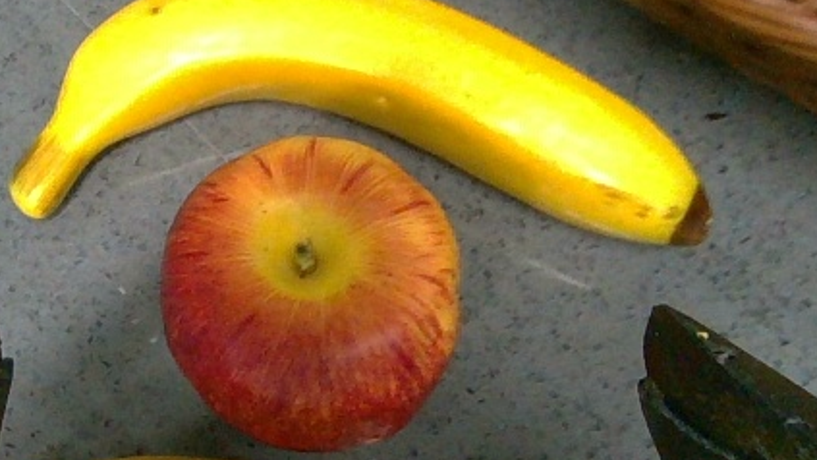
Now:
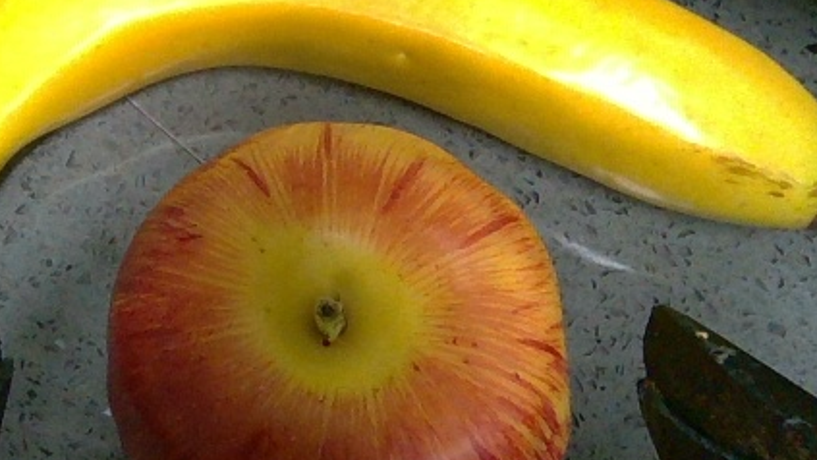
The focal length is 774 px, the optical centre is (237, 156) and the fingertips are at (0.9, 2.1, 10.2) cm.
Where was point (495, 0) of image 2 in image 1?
[450, 64]
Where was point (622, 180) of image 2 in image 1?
[542, 203]
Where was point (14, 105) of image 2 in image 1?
[103, 116]
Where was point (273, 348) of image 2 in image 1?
[266, 269]
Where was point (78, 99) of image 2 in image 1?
[148, 115]
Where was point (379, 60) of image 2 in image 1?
[368, 102]
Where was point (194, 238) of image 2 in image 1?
[222, 200]
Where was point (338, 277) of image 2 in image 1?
[311, 231]
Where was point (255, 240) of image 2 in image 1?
[261, 204]
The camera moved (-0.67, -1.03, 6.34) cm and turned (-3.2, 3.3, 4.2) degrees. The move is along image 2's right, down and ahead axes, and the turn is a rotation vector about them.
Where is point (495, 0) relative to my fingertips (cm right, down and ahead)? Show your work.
Same point in image 1: (450, 64)
Lens distortion: small
With the camera's turn undone = (450, 64) rotated by (3.2, -3.3, -4.2) degrees = (396, 8)
Parallax in x = 396 − 495 = -99 px
Pixels from centre = 396 − 237 = 159 px
Depth = (focal length × move right − pixels from centre × move ahead) ÷ parallax = (774 × (-0.67) − 159 × 6.34) ÷ (-99) = (-518.58 − 1008.06) ÷ (-99) = -1526.64 ÷ (-99) = 15.4 cm
Right of the camera = (x − centre x) × depth ÷ focal length = (495 − 237) × 15.4 ÷ 774 = 5.1 cm
Down from the camera = (y − centre y) × depth ÷ focal length = (0 − 156) × 15.4 ÷ 774 = -3.1 cm
Offset = (right, down, depth) − fingertips = (5.1, -3.1, 15.4) − (0.9, 2.1, 10.2) = (4.2, -5.2, 5.2) cm
Between the fingers? no
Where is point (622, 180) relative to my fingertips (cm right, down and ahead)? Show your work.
Same point in image 1: (542, 203)
Lens distortion: small
With the camera's turn undone = (542, 203) rotated by (3.2, -3.3, -4.2) degrees = (492, 139)
Parallax in x = 492 − 622 = -130 px
Pixels from centre = 492 − 237 = 255 px
Depth = (focal length × move right − pixels from centre × move ahead) ÷ parallax = (774 × (-0.67) − 255 × 6.34) ÷ (-130) = (-518.58 − 1616.7) ÷ (-130) = -2135.28 ÷ (-130) = 16.4 cm
Right of the camera = (x − centre x) × depth ÷ focal length = (622 − 237) × 16.4 ÷ 774 = 8.2 cm
Down from the camera = (y − centre y) × depth ÷ focal length = (180 − 156) × 16.4 ÷ 774 = 0.5 cm
Offset = (right, down, depth) − fingertips = (8.2, 0.5, 16.4) − (0.9, 2.1, 10.2) = (7.3, -1.6, 6.2) cm
Between the fingers? no
